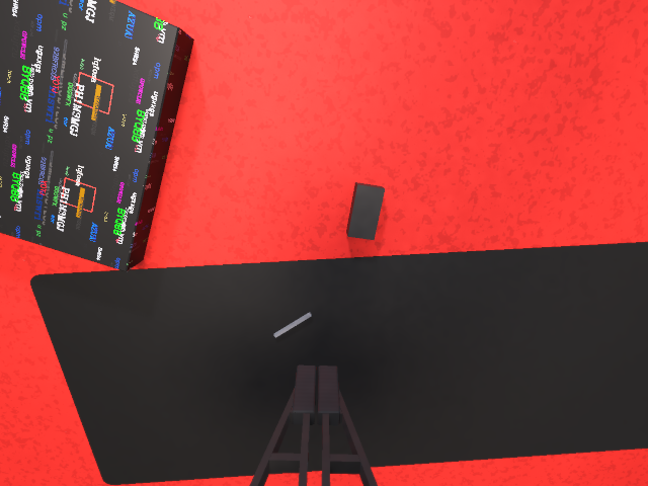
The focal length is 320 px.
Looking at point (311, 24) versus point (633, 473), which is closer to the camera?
point (311, 24)

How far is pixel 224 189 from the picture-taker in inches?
9.06

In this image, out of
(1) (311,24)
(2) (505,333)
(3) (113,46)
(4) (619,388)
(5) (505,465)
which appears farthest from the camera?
(5) (505,465)

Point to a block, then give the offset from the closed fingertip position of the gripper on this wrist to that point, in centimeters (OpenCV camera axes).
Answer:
[365,211], offset (3.2, -8.5, 7.0)

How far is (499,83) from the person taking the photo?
21.5 cm

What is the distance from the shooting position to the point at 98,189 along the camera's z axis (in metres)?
0.20

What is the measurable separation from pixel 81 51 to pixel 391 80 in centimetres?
18.2

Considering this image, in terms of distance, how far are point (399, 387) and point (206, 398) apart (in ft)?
0.57

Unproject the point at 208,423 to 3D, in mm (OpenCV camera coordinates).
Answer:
(-107, 167, 297)

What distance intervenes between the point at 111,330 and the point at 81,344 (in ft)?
0.10

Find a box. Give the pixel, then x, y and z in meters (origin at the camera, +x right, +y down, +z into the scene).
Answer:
(86, 124), at (-0.141, -0.071, 0.190)

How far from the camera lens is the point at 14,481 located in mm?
312

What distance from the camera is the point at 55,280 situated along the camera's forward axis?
247 millimetres

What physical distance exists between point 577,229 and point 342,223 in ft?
0.60

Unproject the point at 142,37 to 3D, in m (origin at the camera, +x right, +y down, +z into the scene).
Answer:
(-0.101, -0.113, 0.177)

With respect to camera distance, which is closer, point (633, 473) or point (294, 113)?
point (294, 113)

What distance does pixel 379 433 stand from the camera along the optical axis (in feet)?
1.01

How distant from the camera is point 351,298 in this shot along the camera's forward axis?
0.857 ft

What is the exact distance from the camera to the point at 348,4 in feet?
0.65
